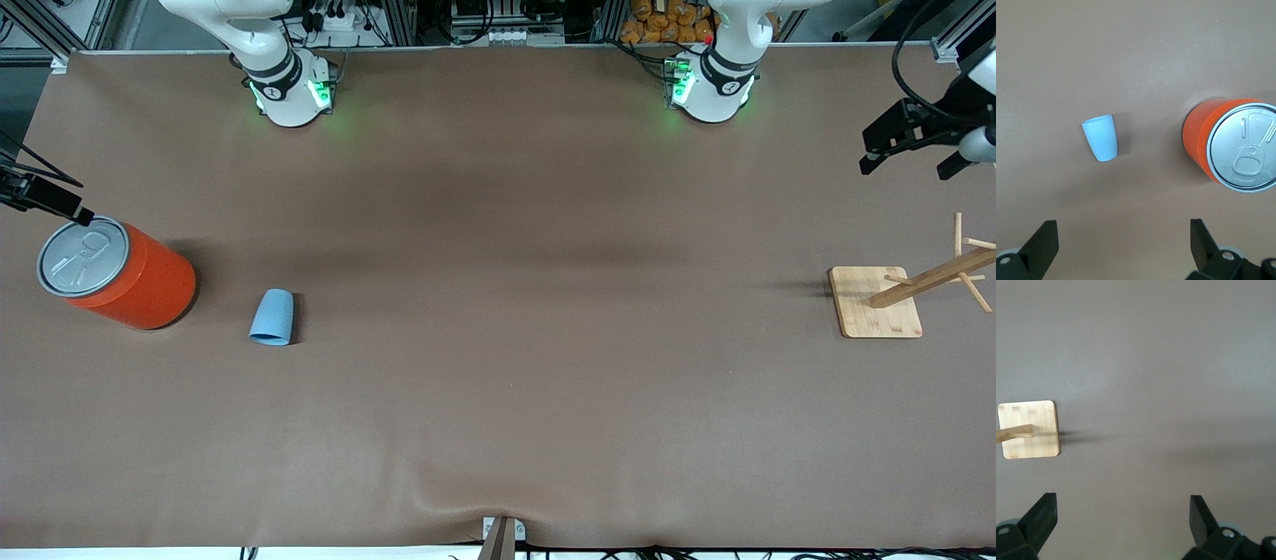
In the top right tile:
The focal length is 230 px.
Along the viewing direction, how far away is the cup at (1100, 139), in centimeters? That's 55.1 cm.
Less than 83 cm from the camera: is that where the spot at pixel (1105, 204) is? Yes
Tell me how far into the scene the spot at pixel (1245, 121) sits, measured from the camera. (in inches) It's about 15.3 in away.
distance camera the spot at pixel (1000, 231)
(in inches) Roughly 26.3 in.
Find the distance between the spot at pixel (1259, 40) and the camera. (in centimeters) I'd estimate 55.2 cm.
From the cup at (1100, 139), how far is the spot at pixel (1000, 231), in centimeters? They're about 43.4 cm apart.
